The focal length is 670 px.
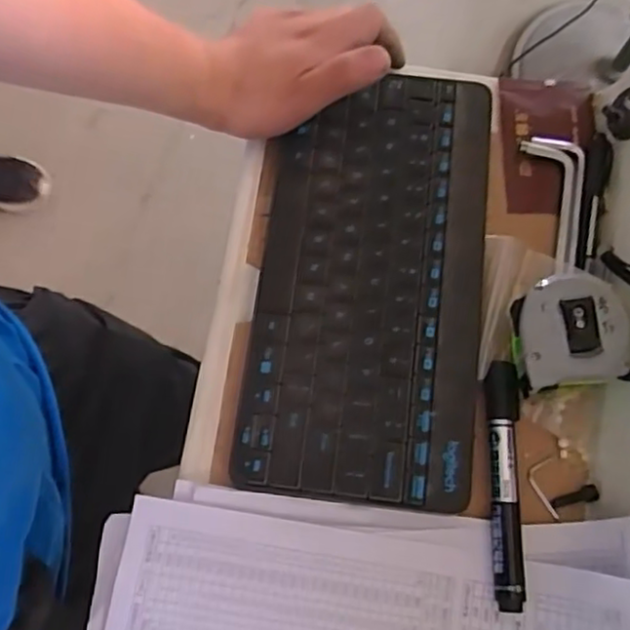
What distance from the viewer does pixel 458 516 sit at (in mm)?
391

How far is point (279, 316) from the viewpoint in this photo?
41.0 cm

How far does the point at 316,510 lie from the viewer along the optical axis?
1.273 feet

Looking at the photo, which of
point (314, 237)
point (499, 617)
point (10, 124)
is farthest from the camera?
point (10, 124)

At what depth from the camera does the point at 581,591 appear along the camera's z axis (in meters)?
0.36

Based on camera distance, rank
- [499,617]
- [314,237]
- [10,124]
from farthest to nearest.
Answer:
1. [10,124]
2. [314,237]
3. [499,617]

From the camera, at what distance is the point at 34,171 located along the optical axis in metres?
1.37

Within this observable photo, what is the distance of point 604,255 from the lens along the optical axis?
1.404 feet

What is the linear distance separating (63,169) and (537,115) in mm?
1145

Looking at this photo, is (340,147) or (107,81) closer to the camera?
(107,81)

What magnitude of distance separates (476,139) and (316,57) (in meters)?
0.12

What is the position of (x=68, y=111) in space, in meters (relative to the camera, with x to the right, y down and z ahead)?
(-0.494, -0.408, 1.348)

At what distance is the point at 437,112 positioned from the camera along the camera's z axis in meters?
0.46

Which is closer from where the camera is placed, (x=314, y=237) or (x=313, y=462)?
(x=313, y=462)

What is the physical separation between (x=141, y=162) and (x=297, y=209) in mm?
1063

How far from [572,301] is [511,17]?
5.249ft

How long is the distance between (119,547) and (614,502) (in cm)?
28.9

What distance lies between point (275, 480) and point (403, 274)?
0.15 meters

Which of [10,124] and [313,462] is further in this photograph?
[10,124]

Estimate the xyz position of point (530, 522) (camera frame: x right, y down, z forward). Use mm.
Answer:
(126, 121, 394)

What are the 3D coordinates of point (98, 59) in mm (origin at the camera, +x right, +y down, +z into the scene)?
(-121, -143, 376)

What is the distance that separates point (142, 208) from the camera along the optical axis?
1426mm

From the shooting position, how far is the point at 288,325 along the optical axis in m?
0.41
